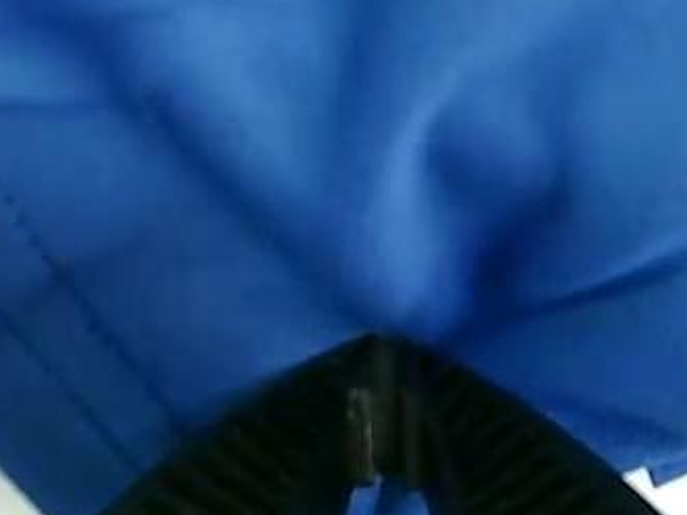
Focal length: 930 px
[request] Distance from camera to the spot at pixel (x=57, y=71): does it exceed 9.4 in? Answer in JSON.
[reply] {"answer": false}
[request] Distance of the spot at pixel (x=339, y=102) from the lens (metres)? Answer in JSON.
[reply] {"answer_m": 0.118}
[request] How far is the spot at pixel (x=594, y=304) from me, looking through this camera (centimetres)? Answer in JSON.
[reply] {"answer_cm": 13.1}
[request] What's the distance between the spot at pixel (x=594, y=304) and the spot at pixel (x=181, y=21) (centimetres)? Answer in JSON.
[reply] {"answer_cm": 6.7}
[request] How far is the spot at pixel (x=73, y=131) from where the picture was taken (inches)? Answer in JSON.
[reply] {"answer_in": 4.7}
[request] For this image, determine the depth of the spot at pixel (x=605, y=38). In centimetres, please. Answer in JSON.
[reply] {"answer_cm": 11.7}
